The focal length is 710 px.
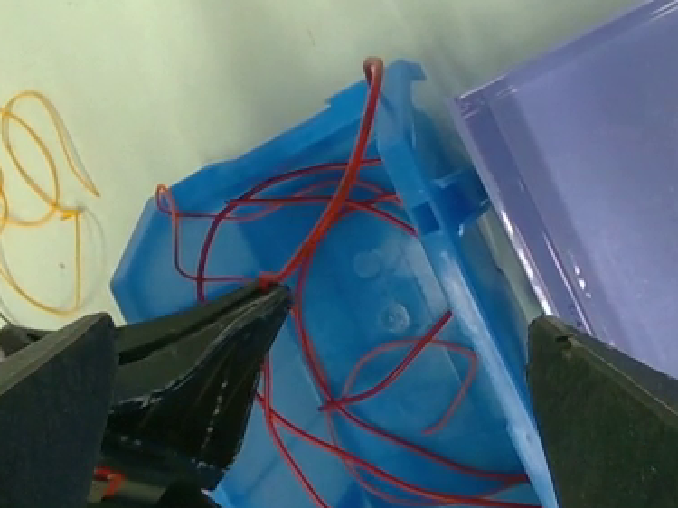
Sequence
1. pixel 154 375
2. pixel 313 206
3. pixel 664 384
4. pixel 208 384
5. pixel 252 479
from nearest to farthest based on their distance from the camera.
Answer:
1. pixel 664 384
2. pixel 154 375
3. pixel 208 384
4. pixel 252 479
5. pixel 313 206

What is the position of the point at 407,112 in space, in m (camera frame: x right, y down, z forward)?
(0.027, -0.057, 0.285)

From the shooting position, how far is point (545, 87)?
339 millimetres

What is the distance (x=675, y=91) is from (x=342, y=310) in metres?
0.199

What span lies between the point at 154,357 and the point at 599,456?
17.7cm

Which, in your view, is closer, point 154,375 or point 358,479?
point 154,375

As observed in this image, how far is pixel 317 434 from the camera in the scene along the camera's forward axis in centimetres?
39.9

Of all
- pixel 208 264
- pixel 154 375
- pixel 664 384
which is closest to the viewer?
pixel 664 384

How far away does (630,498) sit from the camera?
10.0cm

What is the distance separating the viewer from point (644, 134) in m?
0.328

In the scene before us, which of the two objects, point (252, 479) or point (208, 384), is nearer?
point (208, 384)

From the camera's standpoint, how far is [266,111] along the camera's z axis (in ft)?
1.295

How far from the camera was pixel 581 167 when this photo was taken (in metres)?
0.340

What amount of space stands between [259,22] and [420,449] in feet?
0.829

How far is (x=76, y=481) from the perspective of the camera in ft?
0.410

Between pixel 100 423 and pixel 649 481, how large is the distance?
9.8 centimetres

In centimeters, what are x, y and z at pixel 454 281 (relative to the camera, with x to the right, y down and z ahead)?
(4.2, 1.0, 26.1)

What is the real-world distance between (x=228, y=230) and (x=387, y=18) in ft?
0.459

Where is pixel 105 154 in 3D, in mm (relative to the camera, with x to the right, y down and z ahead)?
(-146, -62, 438)

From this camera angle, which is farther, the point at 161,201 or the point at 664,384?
the point at 161,201

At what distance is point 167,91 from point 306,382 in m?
0.189

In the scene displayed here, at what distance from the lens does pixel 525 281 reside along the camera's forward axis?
364 mm

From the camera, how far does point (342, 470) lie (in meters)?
0.404
